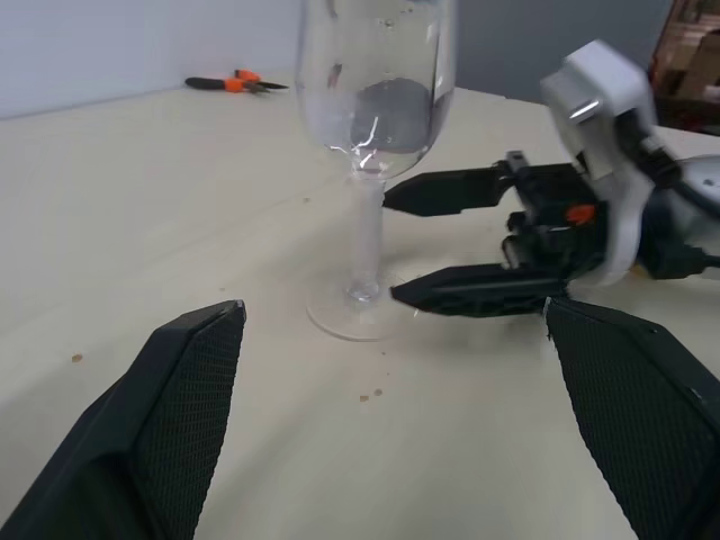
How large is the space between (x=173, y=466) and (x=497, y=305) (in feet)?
0.579

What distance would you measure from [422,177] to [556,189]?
0.075 m

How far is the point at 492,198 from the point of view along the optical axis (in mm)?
272

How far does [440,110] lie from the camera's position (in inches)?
7.66

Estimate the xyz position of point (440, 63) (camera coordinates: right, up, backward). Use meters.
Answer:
(0.034, 0.087, -0.184)

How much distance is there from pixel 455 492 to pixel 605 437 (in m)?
0.108

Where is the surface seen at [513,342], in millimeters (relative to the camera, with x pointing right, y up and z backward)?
(83, -38, -239)

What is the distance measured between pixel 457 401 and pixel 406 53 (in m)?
0.156

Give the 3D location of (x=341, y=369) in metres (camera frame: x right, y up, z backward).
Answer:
(-0.009, -0.049, -0.222)

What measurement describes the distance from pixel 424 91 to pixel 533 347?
0.142 metres

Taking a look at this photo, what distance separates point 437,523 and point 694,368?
125 millimetres

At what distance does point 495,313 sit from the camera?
219 millimetres

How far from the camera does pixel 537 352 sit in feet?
0.762

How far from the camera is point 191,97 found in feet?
1.985

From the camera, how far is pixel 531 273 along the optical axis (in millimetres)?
211

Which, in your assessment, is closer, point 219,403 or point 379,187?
point 219,403

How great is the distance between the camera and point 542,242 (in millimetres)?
217

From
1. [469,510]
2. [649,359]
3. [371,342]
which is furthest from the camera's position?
[371,342]

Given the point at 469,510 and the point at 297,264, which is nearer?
the point at 469,510

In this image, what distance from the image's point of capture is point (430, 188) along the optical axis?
26.2 cm

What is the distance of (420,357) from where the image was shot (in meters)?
0.231

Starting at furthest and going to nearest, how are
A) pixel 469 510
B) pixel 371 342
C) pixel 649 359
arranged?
1. pixel 371 342
2. pixel 469 510
3. pixel 649 359
